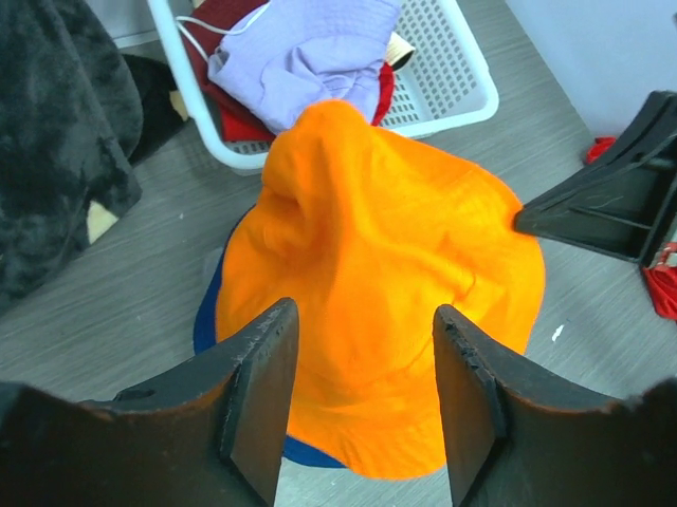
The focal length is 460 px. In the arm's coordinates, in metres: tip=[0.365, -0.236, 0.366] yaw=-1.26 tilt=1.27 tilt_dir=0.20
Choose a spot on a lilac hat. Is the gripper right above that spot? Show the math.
Lilac hat: at (306, 57)
Going straight down, the gripper lands at: (251, 395)
Error right in the picture ~ 0.018 m
Error up in the picture ~ 0.364 m
Picture right, in the arm's axes = (cos(yaw), sin(yaw)) = (cos(-1.26), sin(-1.26)) = (0.306, -0.952)
Picture up, in the arm's axes = (-sin(yaw), cos(yaw)) = (0.952, 0.306)
Move = error right * picture right + error up * picture up = 0.018 * (0.306, -0.952) + 0.364 * (0.952, 0.306) = (0.352, 0.094) m
New position = tip + move = (0.365, -0.236) + (0.352, 0.094) = (0.717, -0.142) m
Length of the move = sqrt(0.352**2 + 0.094**2) = 0.364 m
Lined up (within 0.02 m)? 0.364 >= 0.02, so no
